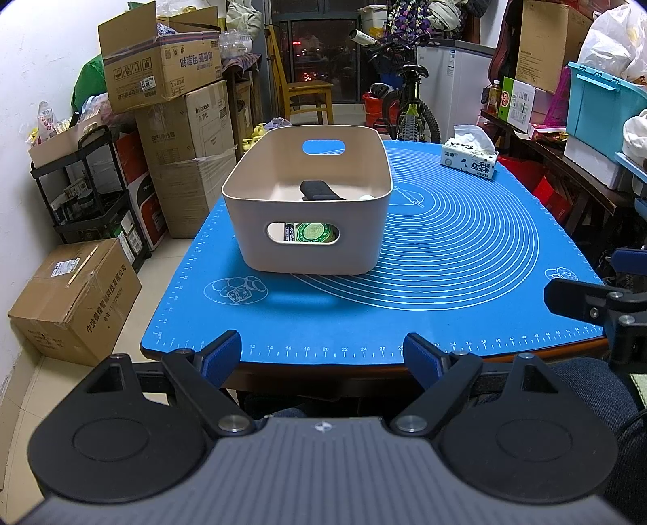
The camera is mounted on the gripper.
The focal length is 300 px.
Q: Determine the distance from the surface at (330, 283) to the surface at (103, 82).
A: Approximately 1288 millimetres
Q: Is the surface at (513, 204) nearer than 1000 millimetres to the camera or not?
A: Yep
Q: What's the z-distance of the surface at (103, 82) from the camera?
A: Approximately 822 millimetres
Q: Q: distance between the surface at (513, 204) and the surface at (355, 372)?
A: Approximately 491 millimetres
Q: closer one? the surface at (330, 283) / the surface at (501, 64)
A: The surface at (330, 283)
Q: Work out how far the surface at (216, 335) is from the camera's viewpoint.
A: Approximately 317 millimetres
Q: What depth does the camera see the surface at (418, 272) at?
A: Approximately 385 millimetres
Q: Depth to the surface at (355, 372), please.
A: Approximately 286 millimetres
